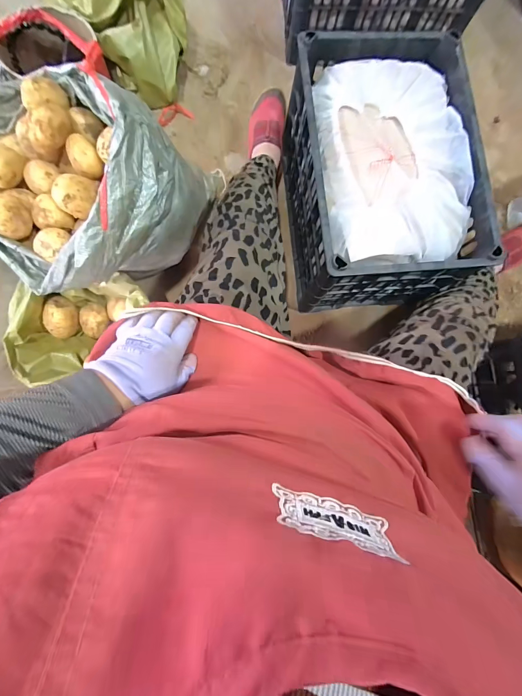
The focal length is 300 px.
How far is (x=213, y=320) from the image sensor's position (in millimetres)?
417

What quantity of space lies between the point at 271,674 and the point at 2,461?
26.5 cm

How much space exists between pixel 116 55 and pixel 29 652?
1.028m

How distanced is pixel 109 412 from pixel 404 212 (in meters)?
0.578

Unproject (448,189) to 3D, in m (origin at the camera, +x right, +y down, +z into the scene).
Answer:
(0.356, -0.301, 0.578)

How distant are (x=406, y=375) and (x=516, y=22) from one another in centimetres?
124.4

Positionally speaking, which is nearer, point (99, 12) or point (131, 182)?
point (131, 182)

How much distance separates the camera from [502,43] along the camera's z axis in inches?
35.68

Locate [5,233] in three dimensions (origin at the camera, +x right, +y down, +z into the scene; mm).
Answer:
(-374, -168, 446)

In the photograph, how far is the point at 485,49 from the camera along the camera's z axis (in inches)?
35.74

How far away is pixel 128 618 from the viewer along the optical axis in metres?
0.105

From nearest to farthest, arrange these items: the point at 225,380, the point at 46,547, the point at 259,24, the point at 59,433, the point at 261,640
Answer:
the point at 261,640 → the point at 46,547 → the point at 59,433 → the point at 225,380 → the point at 259,24

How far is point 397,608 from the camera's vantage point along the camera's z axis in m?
0.108

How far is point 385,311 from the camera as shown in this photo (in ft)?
2.682

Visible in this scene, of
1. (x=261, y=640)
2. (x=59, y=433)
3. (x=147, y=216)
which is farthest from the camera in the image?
(x=147, y=216)

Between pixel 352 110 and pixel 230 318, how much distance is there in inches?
19.80

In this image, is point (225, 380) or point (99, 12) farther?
point (99, 12)

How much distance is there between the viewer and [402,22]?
0.798 metres

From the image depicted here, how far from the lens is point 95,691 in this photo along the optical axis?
9.2 cm

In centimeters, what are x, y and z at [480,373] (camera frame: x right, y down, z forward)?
(47.6, 5.5, 65.9)

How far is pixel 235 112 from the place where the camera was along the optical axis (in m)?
0.852

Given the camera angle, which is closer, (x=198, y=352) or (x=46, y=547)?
(x=46, y=547)

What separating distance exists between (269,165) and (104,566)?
0.776 metres
